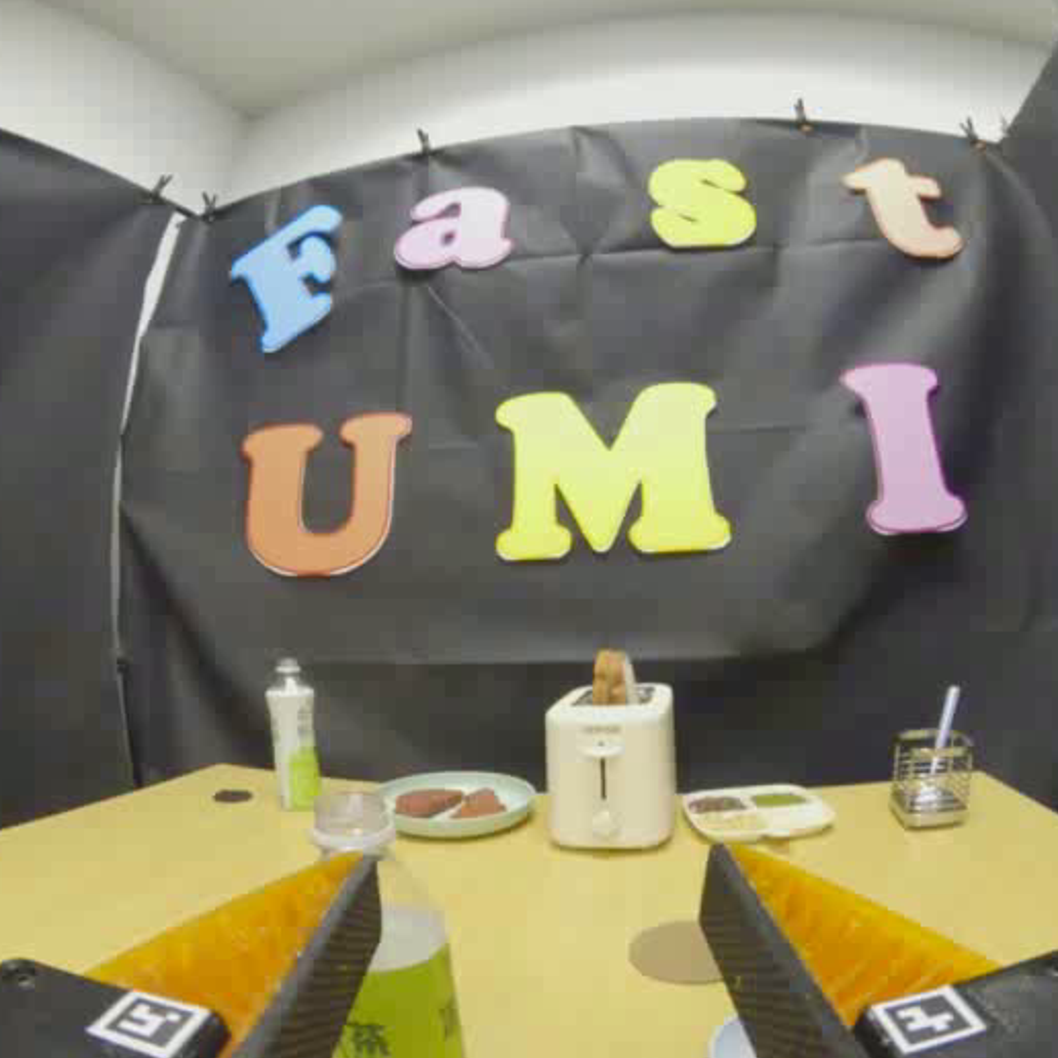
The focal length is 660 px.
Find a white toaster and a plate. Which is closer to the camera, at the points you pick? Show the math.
White toaster: pixel (614, 804), depth ≈ 60.7 cm
Plate: pixel (503, 784), depth ≈ 81.7 cm
Compare the depths: 60.7 < 81.7
Closer: white toaster
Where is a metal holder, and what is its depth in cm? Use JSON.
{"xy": [931, 769], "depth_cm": 58.2}
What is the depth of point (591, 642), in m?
0.93
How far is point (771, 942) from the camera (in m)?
0.10
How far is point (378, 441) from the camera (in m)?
1.02
